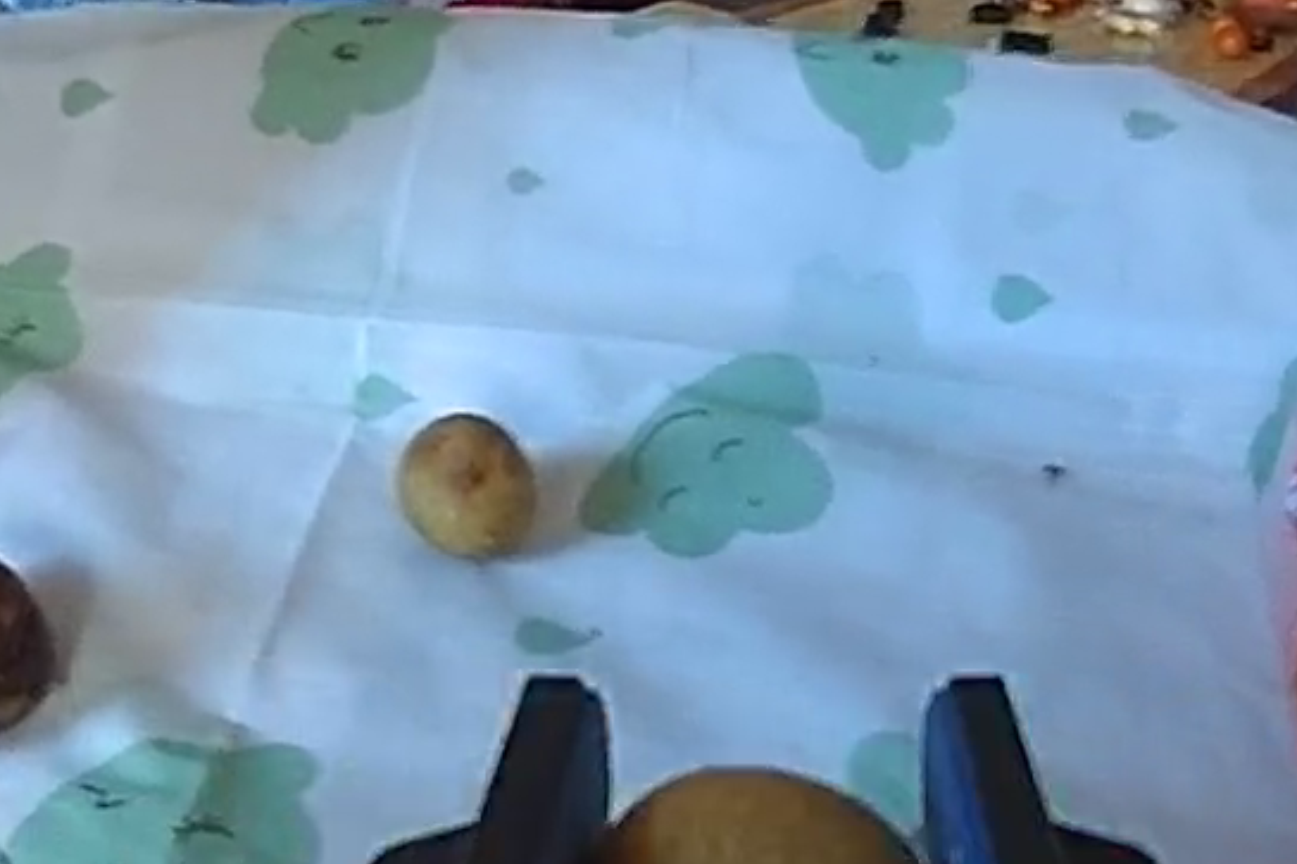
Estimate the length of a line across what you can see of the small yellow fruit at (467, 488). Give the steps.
Actual size ≈ 3.0 cm
Endpoints: (414, 435), (525, 546)
Size in the image = √((525 − 414)² + (546 − 435)²) = 157 px
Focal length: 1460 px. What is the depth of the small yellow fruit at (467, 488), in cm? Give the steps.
Distance = focal length × actual size / size in the image = 1460 × 3.0 / 157 = 27.9 cm
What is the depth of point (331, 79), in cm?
35.0
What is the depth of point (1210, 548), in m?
0.304
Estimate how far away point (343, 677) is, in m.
0.243
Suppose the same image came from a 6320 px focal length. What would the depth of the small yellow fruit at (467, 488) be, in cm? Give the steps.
Distance = focal length × actual size / size in the image = 6320 × 3.0 / 157 = 120.8 cm
